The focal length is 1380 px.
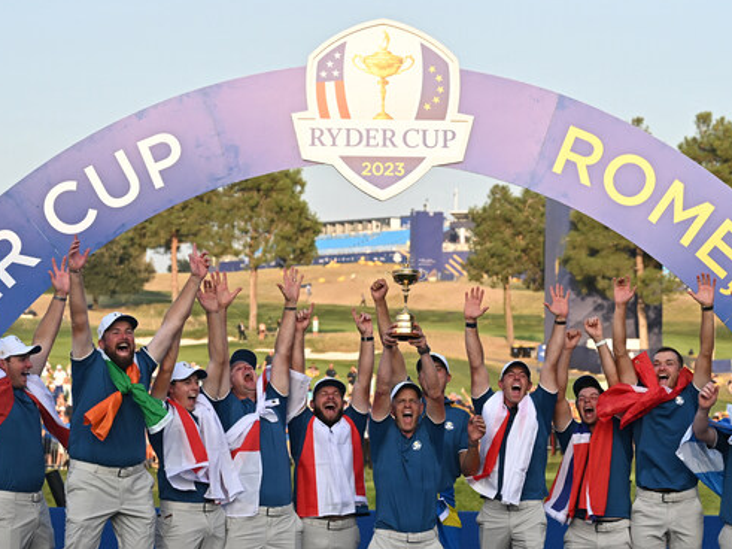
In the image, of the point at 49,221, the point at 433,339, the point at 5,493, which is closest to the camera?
the point at 5,493

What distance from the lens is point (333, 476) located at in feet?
27.9

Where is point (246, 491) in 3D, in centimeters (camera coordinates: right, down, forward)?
(-74, 134, 847)

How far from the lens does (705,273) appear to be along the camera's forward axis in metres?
8.96

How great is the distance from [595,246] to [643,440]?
36.1m

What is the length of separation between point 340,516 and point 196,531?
2.97 feet

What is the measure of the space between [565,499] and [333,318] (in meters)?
59.8

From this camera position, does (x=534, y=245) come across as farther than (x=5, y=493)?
Yes

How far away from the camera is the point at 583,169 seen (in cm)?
956

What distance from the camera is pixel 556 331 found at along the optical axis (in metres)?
8.36

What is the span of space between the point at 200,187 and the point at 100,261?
60.6 metres

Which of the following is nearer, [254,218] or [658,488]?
[658,488]

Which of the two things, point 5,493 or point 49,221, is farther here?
point 49,221

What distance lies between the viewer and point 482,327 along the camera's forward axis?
226 ft

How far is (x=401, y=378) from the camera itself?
886cm

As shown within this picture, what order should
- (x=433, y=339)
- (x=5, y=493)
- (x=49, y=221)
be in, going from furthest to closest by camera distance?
(x=433, y=339) → (x=49, y=221) → (x=5, y=493)

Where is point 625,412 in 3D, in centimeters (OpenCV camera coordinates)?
(158, 84, 833)

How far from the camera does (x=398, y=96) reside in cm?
975

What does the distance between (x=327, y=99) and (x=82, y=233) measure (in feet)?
6.35

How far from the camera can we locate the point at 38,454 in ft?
26.3

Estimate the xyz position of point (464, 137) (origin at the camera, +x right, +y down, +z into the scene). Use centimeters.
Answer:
(69, -95, 971)

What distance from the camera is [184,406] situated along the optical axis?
8358 mm

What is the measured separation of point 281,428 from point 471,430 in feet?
4.03
